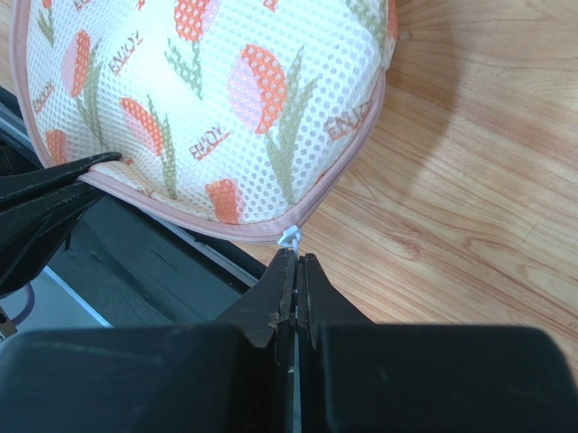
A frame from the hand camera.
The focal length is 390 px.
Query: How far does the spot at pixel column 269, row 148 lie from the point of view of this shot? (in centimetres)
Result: 13.7 centimetres
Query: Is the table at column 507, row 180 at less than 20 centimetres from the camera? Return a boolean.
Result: true
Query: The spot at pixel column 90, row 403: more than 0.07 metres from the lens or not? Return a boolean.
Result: false
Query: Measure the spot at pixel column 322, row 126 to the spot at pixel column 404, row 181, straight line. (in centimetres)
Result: 7.0 centimetres
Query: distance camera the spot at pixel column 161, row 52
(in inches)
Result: 5.8 inches
